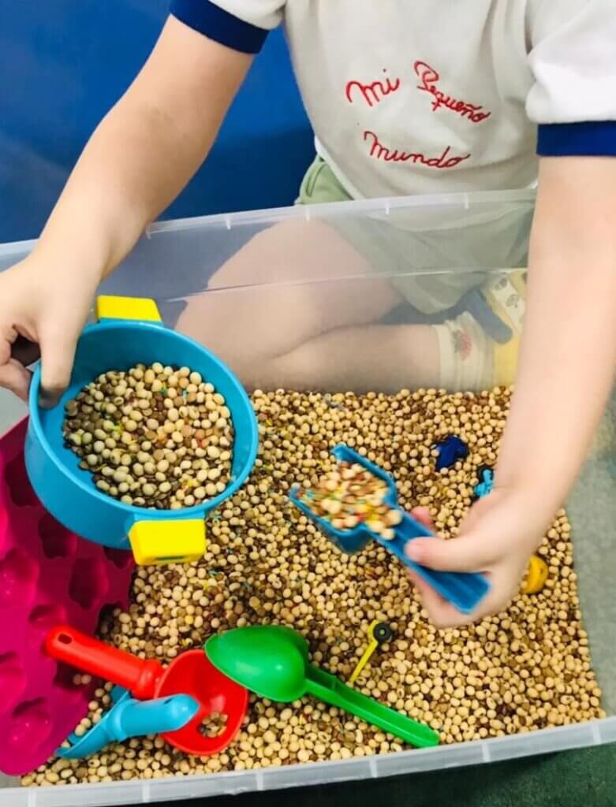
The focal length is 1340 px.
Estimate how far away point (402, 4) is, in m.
0.782
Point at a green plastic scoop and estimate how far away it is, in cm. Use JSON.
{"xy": [299, 677], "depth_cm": 87.5}
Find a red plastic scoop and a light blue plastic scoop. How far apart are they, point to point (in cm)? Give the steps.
Red plastic scoop: at (162, 685), depth ≈ 86.5 cm
Light blue plastic scoop: at (405, 532), depth ≈ 73.6 cm
Difference across the image ≈ 18.6 cm
Depth difference = 86.5 − 73.6 = 12.9 cm
Straight-line distance = √(difference across the image² + depth difference²) = √(18.6² + 12.9²) = 22.6 cm
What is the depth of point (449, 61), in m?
0.808
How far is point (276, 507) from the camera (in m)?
0.983
